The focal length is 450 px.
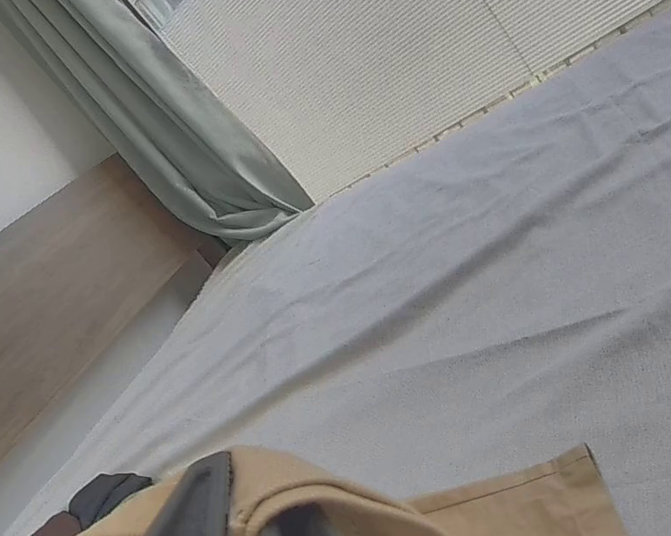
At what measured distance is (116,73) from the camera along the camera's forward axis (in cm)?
107.3

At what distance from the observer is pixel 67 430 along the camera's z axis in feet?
3.023

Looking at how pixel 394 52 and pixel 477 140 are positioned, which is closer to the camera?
pixel 477 140

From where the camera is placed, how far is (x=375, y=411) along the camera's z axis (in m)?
0.439

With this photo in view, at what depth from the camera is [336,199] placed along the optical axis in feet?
3.788

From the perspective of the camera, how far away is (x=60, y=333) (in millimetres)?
933

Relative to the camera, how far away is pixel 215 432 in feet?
1.893

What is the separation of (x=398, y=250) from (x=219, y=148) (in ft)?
2.269

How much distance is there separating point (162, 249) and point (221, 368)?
61.8cm

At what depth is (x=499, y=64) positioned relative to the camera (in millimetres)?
1000

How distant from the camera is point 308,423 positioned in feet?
1.595

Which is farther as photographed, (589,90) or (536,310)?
(589,90)

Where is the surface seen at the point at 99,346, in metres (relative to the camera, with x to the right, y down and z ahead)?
(-0.566, 0.202, 0.998)

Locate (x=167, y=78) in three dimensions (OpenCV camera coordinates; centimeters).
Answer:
(-44.0, -50.9, 108.5)

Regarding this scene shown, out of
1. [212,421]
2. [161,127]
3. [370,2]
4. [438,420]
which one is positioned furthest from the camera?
[161,127]

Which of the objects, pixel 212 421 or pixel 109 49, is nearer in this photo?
pixel 212 421

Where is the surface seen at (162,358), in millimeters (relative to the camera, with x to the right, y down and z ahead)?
(-387, 212, 969)

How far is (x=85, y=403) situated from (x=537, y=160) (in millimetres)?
1077

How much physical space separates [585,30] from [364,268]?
2.510 feet

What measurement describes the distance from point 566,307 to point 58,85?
1.449 metres

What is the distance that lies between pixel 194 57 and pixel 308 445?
1129mm

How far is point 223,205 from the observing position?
125.3cm

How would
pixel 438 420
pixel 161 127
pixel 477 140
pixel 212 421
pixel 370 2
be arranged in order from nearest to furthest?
pixel 438 420, pixel 212 421, pixel 477 140, pixel 370 2, pixel 161 127
